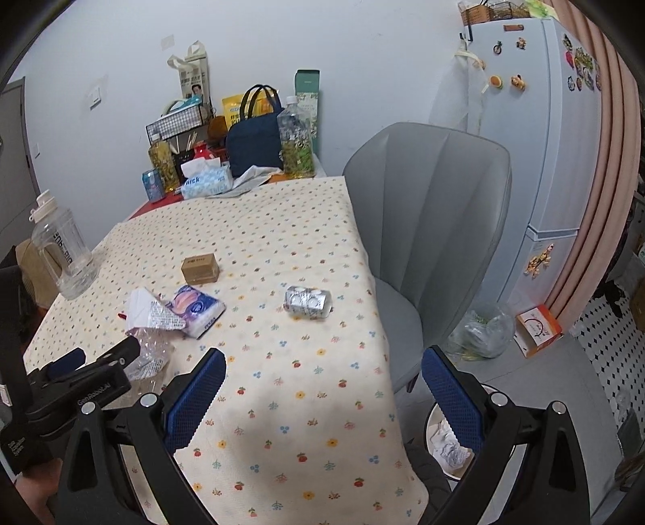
So which is further, the spot at column 285, row 233 or the spot at column 342, row 408? Answer in JSON. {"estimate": "spot at column 285, row 233"}
am i right that the spot at column 317, row 181 is further from camera than the spot at column 466, row 91
Answer in JSON. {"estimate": false}
Determine the distance from the spot at column 342, row 408 to the spot at column 285, row 233. Report lengths in m. Answer in JSON. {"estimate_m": 0.292}
How far is the spot at column 466, row 91 from the spot at column 375, row 221, in m? Answer in JSON. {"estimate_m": 0.845}
For this image, determine the depth of the spot at column 127, row 265. Report lengths in m. Answer in JSON. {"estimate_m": 0.378}
Which is closer: the spot at column 505, row 250, the spot at column 375, row 221? Answer in JSON. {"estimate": "spot at column 375, row 221"}
